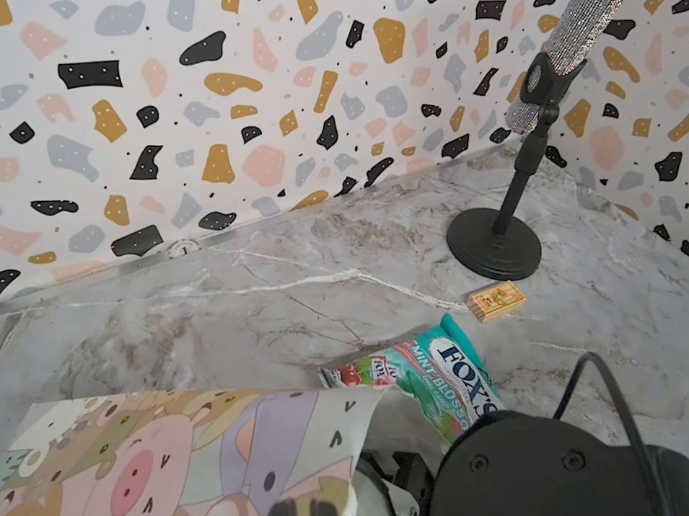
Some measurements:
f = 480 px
the surface at (479, 21) distance from lens	655 millimetres.
the surface at (244, 177) distance from lens	593 millimetres.
the black round stand near (494, 252) distance from lens	601 millimetres.
the surface at (353, 148) distance from lens	668 millimetres.
the small orange box near (494, 299) distance from lens	549 millimetres.
the surface at (421, 174) distance from lens	736 millimetres.
the surface at (455, 213)/the surface at (607, 318) closer to camera	The surface at (607, 318).
